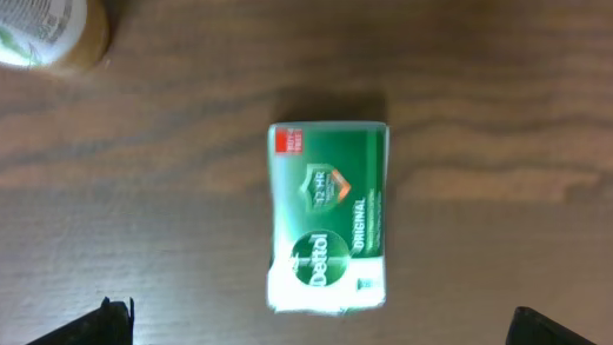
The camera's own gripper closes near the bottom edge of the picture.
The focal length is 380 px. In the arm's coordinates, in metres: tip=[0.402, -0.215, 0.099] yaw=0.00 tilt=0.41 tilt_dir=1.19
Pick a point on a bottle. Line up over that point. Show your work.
Bottle: at (34, 27)
Going straight down, the gripper lands at: (290, 264)
Gap right in the image ≈ -0.090 m
Gap up in the image ≈ 0.090 m
Image right, in the arm's axes = (cos(yaw), sin(yaw)) = (cos(0.00), sin(0.00)) = (1.000, 0.000)
Image up, in the arm's axes = (-sin(yaw), cos(yaw)) = (0.000, 1.000)
Move = gap right × image right + gap up × image up = -0.090 × (1.000, 0.000) + 0.090 × (0.000, 1.000) = (-0.090, 0.090) m
New position = tip + move = (0.402, -0.215) + (-0.090, 0.090) = (0.312, -0.125) m
Length of the move = √((-0.090)² + 0.090²) = 0.127 m
Lined up already (within 0.02 m)? 0.127 ≥ 0.02, so no
